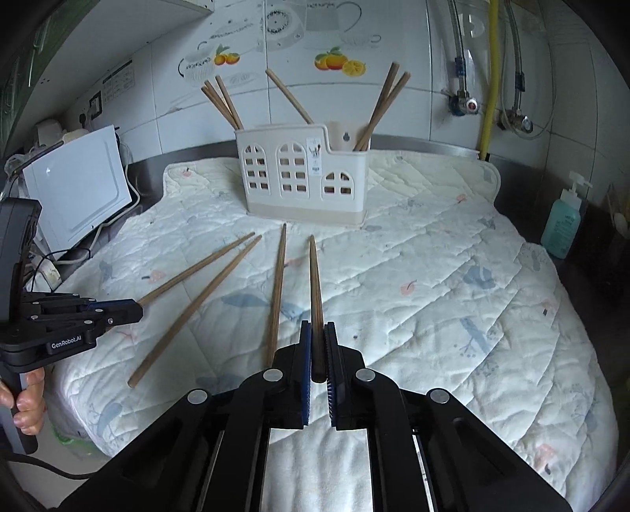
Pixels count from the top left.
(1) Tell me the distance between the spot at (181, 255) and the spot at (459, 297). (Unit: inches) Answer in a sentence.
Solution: The vector from the spot at (181, 255) to the spot at (459, 297) has a length of 13.4 in.
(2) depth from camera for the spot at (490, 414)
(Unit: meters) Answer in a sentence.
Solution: The spot at (490, 414) appears at a camera distance of 0.114 m.
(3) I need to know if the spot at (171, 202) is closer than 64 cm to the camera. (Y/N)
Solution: Y.
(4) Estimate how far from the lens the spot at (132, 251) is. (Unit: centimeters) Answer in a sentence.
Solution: The distance from the camera to the spot at (132, 251) is 31.7 cm.
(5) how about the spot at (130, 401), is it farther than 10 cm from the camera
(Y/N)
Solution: Y.
